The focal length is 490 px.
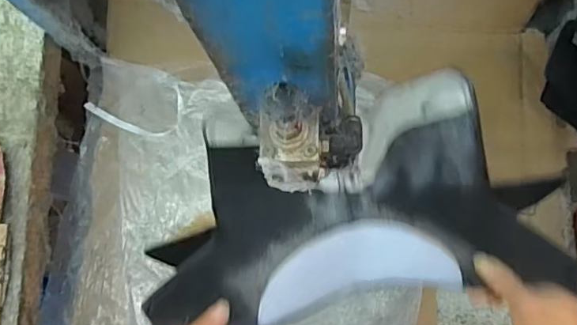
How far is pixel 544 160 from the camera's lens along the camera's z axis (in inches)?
25.38

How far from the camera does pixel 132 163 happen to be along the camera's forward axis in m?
0.691

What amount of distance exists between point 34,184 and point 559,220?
657 millimetres

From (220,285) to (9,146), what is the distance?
367 mm

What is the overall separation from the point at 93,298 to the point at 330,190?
1.337 feet

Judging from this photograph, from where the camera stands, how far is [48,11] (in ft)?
1.902

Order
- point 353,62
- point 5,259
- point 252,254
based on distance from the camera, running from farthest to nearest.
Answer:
point 5,259
point 252,254
point 353,62

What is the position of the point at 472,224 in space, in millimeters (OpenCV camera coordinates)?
(158, 53, 417)

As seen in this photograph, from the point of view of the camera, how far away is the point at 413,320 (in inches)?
24.35

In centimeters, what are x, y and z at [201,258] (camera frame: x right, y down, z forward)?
(-7.2, 8.0, 41.0)

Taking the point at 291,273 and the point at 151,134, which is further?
the point at 151,134

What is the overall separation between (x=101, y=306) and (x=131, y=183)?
16.9cm

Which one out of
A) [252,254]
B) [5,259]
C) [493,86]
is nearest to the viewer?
[252,254]

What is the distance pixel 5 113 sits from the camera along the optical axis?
0.627 m

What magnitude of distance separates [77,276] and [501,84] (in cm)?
64.0

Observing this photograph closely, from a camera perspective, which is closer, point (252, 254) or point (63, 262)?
point (252, 254)

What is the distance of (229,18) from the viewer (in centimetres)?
19.5

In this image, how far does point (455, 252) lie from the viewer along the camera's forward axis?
43.4 centimetres

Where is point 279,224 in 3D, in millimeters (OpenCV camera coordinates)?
(-8, 55, 430)

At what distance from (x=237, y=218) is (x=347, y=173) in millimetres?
105

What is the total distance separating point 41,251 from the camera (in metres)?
0.612

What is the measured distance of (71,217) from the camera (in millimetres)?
696
